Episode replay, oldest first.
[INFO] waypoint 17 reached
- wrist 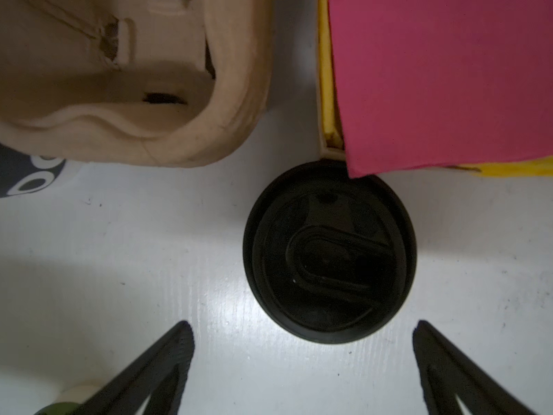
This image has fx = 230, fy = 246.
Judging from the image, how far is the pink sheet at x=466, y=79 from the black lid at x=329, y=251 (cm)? 8.3
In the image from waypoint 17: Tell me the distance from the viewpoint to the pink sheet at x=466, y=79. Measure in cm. 7.5
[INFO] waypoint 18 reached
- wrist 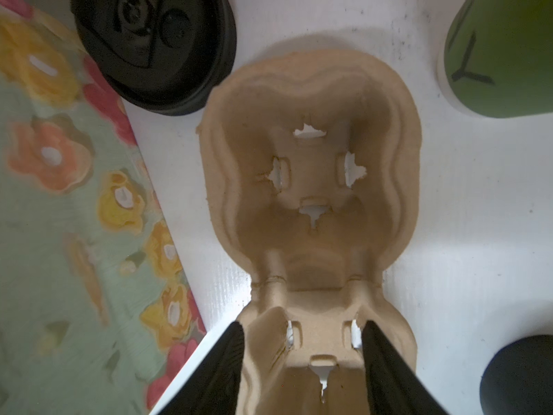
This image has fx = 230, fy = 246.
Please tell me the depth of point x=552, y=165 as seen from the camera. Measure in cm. 12.2
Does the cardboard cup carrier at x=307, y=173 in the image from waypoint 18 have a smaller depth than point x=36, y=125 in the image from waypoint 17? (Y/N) N.
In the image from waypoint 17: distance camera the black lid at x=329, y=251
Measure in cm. 11.0
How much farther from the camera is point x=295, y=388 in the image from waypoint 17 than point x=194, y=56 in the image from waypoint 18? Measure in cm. 2.4
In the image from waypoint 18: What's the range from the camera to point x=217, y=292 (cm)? 18.4
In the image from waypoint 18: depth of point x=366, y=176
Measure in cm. 12.4
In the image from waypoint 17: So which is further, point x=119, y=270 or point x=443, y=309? point x=119, y=270
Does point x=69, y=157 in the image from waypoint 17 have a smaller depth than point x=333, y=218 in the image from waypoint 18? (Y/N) Y.
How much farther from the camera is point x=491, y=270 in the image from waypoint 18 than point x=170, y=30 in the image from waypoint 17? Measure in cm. 2.2
